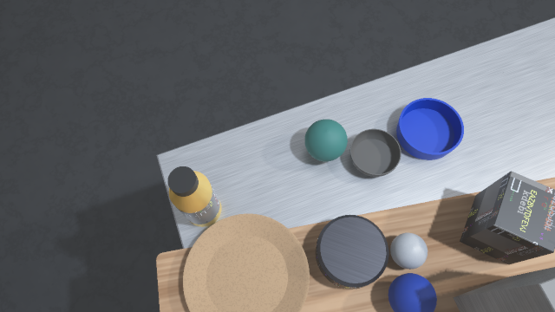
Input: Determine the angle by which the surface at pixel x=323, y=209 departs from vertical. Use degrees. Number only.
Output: 90
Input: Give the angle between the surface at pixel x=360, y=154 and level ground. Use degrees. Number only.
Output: 0
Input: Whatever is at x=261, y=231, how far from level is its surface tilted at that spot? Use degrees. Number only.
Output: 24
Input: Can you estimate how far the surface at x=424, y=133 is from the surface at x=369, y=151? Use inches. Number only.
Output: 3.3
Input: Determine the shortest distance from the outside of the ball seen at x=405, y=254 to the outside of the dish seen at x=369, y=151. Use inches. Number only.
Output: 3.1
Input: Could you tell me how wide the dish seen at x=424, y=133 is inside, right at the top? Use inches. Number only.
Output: 3.2
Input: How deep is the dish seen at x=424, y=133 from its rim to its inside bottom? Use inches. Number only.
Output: 0.8
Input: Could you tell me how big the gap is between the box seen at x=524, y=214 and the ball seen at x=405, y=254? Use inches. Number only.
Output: 2.0
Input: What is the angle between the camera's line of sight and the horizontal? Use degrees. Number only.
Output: 67
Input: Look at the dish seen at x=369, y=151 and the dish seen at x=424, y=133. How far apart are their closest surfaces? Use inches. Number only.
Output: 0.4
